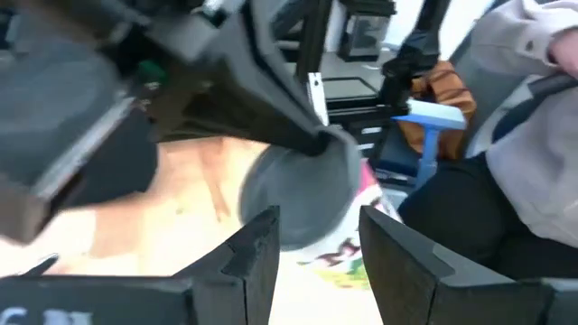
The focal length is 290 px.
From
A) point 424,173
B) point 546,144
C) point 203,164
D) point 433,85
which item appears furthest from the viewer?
point 433,85

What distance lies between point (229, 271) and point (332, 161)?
0.097 m

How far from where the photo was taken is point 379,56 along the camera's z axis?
346.3cm

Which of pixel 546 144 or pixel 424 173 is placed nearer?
pixel 546 144

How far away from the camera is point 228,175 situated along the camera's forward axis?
44.7cm

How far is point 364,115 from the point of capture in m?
0.632

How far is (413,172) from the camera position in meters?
1.021

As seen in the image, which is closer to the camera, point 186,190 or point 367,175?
point 367,175

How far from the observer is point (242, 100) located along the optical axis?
12.7 centimetres

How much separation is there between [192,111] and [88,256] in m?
0.285

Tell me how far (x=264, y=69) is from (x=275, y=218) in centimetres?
7.8

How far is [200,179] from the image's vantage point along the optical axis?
1.421 feet

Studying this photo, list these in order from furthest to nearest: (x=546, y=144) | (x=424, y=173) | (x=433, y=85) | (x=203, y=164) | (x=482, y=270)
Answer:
(x=433, y=85) → (x=424, y=173) → (x=546, y=144) → (x=203, y=164) → (x=482, y=270)

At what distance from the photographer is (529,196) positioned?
59.3 centimetres

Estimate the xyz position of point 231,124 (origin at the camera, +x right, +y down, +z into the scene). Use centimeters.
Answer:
(-2.8, -2.0, 13.8)

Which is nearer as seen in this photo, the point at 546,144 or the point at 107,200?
the point at 107,200

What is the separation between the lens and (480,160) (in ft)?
2.359

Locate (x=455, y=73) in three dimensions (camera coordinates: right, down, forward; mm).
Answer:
(618, -348, 1094)

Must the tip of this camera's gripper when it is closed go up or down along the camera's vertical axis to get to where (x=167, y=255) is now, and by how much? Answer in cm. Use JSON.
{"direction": "down", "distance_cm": 8.3}

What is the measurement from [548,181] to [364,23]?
320.4cm

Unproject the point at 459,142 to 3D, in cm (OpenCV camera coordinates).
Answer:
(57.9, -8.1, 100.5)

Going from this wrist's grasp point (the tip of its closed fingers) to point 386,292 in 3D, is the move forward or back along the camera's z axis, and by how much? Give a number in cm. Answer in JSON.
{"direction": "back", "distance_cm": 2.8}

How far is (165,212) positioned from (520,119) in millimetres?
862

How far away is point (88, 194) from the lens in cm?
36.6

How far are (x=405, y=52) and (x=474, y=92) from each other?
0.550 meters

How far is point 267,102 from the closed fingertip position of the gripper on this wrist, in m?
0.053

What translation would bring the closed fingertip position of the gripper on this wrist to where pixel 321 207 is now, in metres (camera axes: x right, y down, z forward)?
(0.004, 0.000, 0.028)
